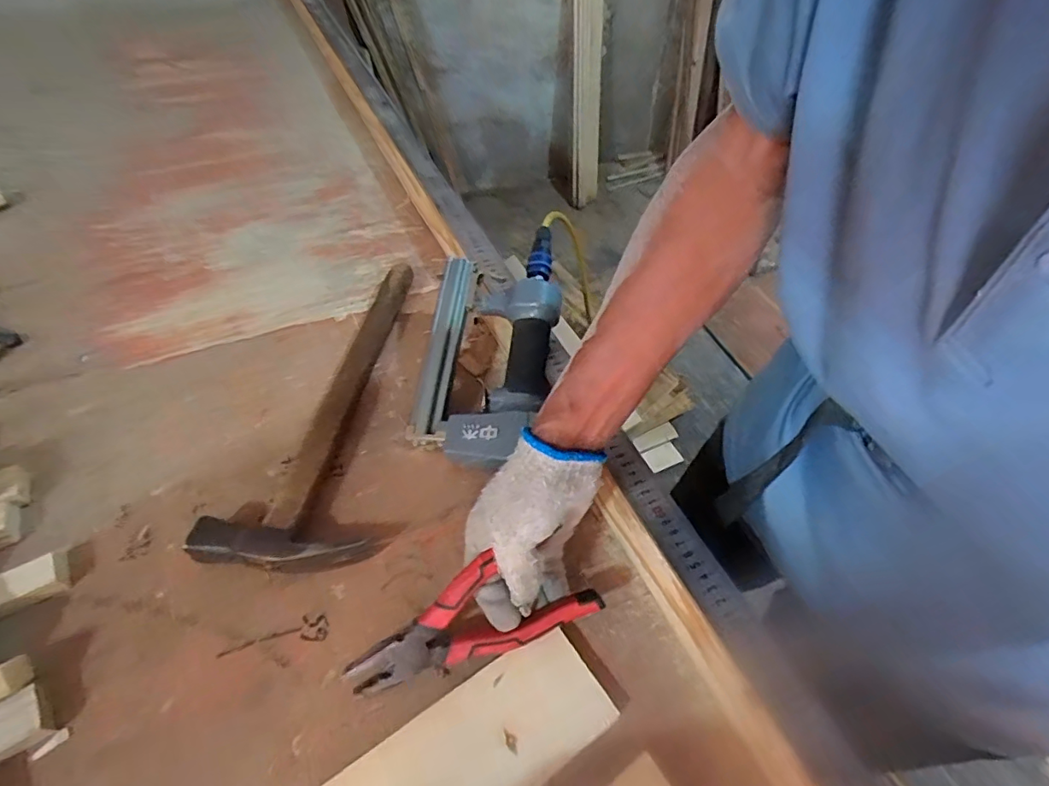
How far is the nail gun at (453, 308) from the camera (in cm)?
54.6
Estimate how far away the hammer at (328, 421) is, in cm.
56.2
